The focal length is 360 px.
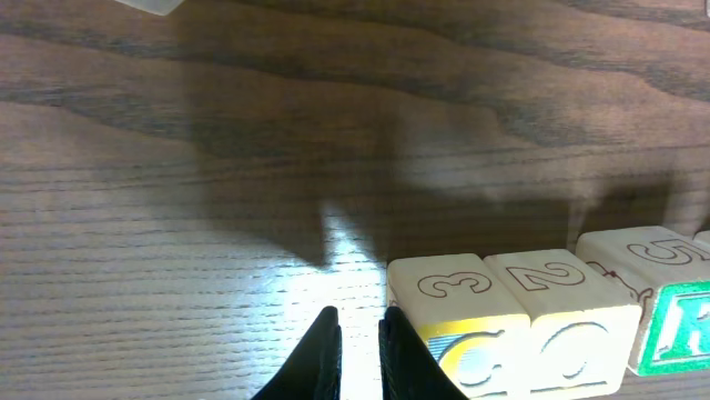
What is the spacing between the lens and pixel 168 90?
8.7cm

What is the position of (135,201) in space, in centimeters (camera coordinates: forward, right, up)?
(9.6, -5.9, 0.0)

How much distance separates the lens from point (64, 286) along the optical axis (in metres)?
0.102

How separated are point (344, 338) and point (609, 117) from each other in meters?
0.105

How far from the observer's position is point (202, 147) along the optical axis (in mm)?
93

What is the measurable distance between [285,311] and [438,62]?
3.35 inches

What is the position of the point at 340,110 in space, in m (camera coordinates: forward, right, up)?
(0.094, -0.004, 0.023)

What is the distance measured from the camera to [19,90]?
8.4cm

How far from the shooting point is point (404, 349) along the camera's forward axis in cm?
7.0

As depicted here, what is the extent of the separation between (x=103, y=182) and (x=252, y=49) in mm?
52

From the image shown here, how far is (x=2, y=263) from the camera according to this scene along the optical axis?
9.7 cm

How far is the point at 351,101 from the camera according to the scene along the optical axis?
0.093 m

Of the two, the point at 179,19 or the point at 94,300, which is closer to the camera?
the point at 179,19

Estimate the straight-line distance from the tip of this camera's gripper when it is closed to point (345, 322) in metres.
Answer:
0.022

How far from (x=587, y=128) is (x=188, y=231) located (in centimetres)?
11.8

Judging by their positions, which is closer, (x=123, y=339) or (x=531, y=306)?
(x=531, y=306)

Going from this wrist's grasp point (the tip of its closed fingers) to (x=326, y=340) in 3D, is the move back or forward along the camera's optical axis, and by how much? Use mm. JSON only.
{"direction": "back", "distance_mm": 21}

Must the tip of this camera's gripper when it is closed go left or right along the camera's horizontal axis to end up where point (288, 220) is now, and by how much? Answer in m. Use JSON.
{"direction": "left", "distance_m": 0.018}

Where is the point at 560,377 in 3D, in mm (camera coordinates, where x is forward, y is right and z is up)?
(92, 53, -46)

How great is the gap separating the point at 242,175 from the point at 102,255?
46mm

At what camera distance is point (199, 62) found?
0.086 metres

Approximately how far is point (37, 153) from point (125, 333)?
0.187 feet

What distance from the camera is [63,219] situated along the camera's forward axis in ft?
0.312

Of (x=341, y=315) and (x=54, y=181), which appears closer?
(x=54, y=181)

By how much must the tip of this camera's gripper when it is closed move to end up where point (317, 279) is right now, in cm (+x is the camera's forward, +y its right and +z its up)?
(1.5, -1.1, 1.0)
